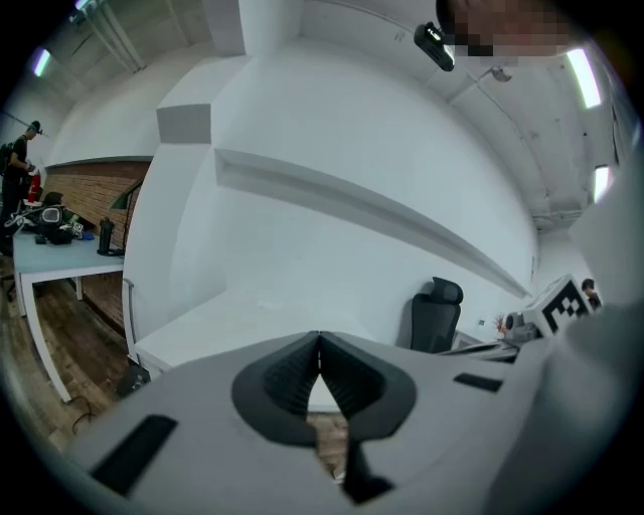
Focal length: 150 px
Question: Let me know whether the surface at [359, 296] is farther from the camera than 17 inches. Answer yes or no.
Answer: Yes.

Question: How far are the surface at [339, 247] and the surface at [199, 140] from each other? I need it in inches.
Answer: 38.5

Question: Compute the depth of the surface at [336, 278] in camera coordinates. I need it in inches.
Answer: 34.4

Question: What's the as-the-crow-flies distance from the surface at [336, 278] to the surface at [294, 144]? I need it in inches.
Answer: 30.0

Question: Give the depth of the surface at [239, 227] relative to the camera. I need it in inches.
Answer: 30.5

Question: Estimate depth: the surface at [199, 140]. I need it in inches.
Answer: 21.4

Question: What is the distance between the camera and the surface at [325, 237]? I need it in inches.
Answer: 33.8

Question: How far into the scene is the surface at [339, 247], counting from the camera? I need it in inches.
Answer: 34.4

